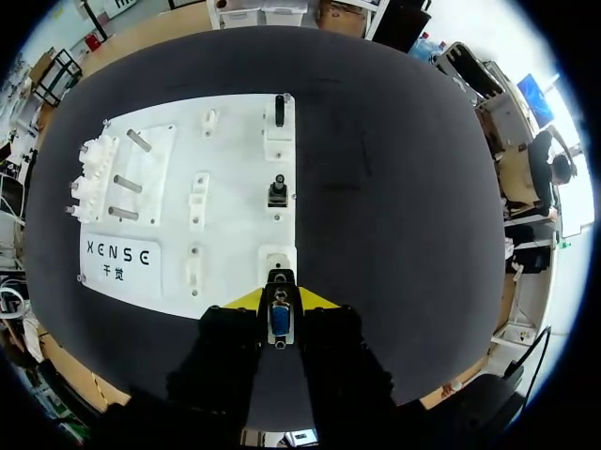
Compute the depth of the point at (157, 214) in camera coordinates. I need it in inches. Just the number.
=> 7
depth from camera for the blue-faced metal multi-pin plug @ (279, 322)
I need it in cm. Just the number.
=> 10
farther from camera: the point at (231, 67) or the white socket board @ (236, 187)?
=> point at (231, 67)
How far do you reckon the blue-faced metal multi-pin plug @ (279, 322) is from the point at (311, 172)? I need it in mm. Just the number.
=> 151
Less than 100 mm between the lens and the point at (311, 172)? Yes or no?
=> No
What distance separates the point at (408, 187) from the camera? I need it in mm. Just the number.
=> 212
